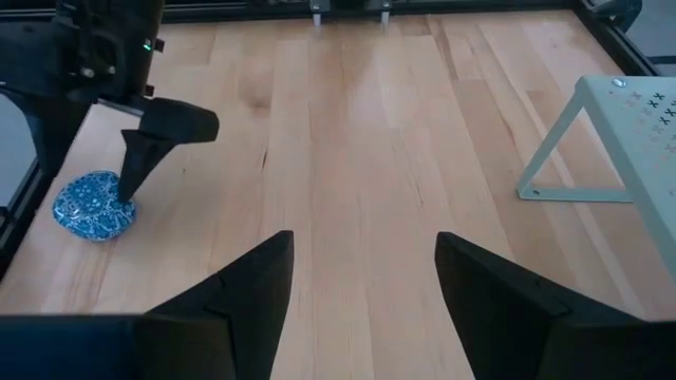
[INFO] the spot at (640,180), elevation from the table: 13 cm
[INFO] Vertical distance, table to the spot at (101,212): 4 cm
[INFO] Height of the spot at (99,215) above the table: 4 cm
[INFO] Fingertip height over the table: 20 cm
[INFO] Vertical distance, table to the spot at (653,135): 14 cm
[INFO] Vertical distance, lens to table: 30 cm
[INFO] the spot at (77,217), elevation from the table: 4 cm
